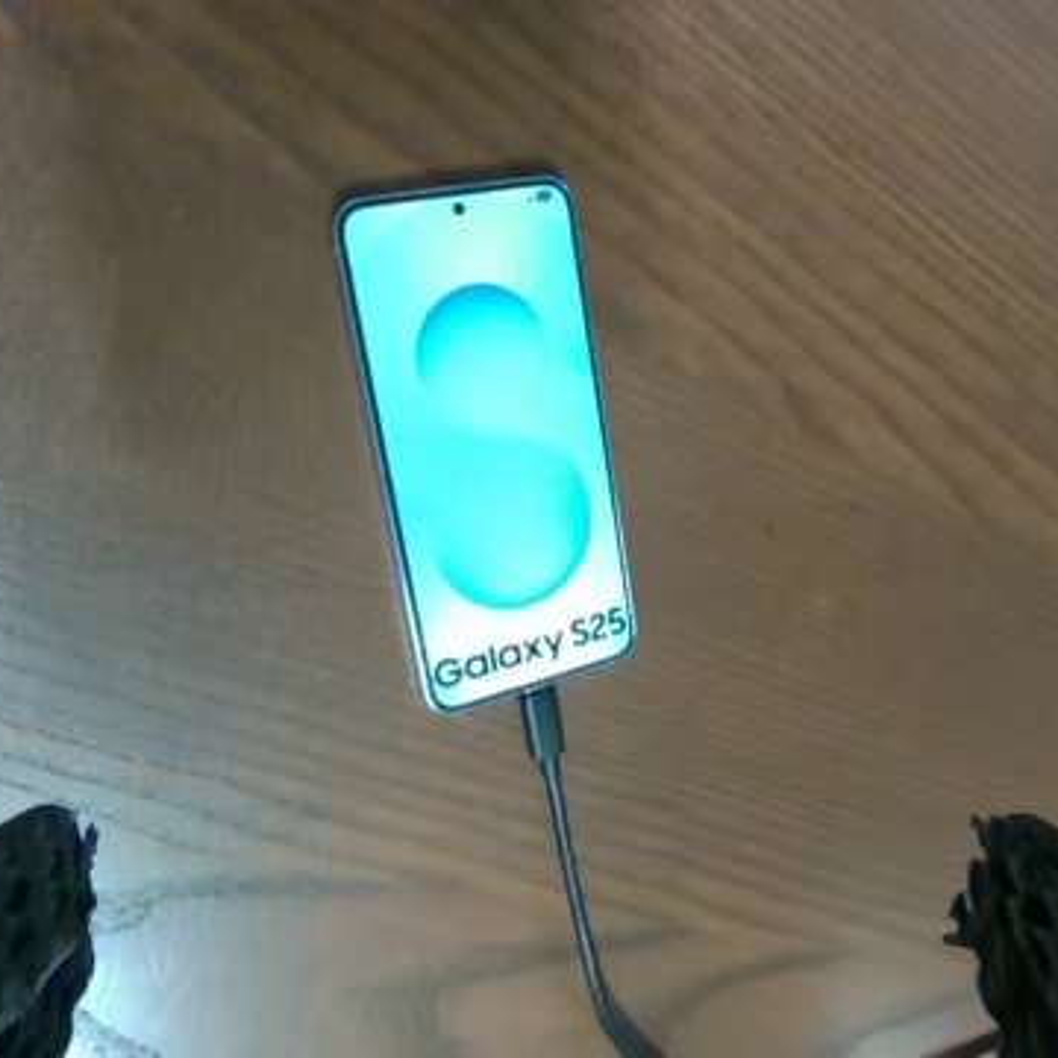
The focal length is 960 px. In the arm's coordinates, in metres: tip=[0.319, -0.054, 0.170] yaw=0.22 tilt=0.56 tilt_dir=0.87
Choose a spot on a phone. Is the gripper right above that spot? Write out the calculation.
Phone: at (465, 280)
Where the gripper would land: (221, 577)
Offset right in the picture ≈ 0.066 m
Offset up in the picture ≈ 0.081 m
Picture right, in the arm's axes = (cos(yaw), sin(yaw)) = (cos(0.22), sin(0.22)) = (0.976, 0.218)
Picture up, in the arm's axes = (-sin(yaw), cos(yaw)) = (-0.218, 0.976)
Move = offset right × picture right + offset up × picture up = 0.066 × (0.976, 0.218) + 0.081 × (-0.218, 0.976) = (0.047, 0.093) m
Goal = tip + move = (0.319, -0.054) + (0.047, 0.093) = (0.366, 0.039) m
Distance to move = √(0.047² + 0.093²) = 0.104 m
Lined up (within 0.02 m)? 0.104 ≥ 0.02, so no
